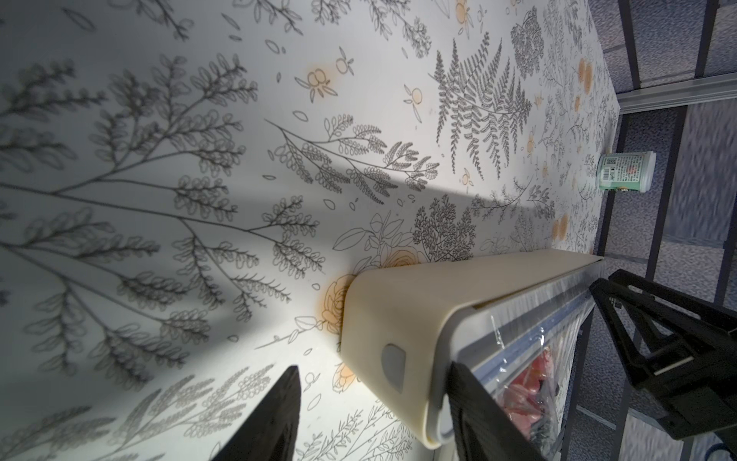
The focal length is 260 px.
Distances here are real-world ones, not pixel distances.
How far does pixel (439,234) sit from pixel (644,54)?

58.9 cm.

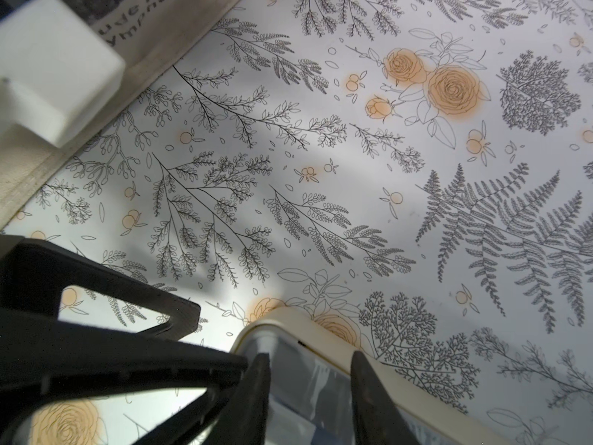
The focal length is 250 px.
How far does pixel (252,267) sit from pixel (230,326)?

3.8 cm.

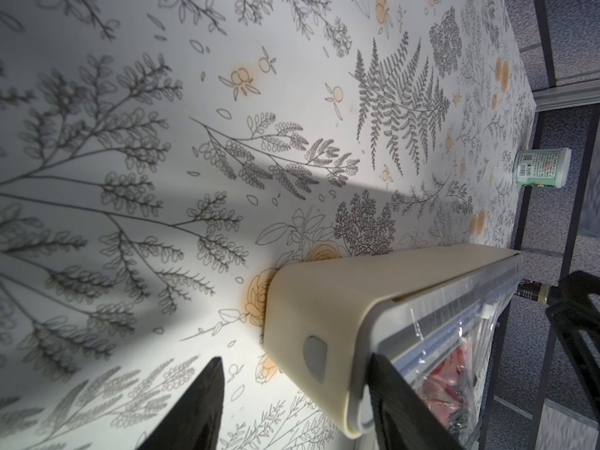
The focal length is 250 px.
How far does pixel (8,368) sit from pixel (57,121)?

6.9 cm.

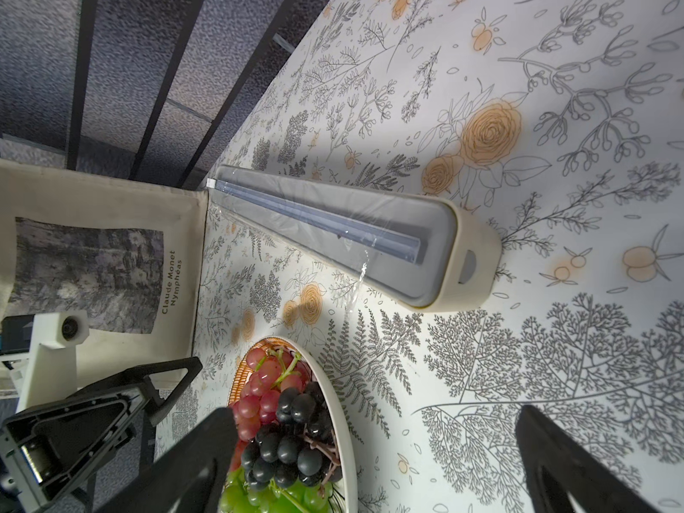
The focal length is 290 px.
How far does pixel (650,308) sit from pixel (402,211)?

11.9 cm.

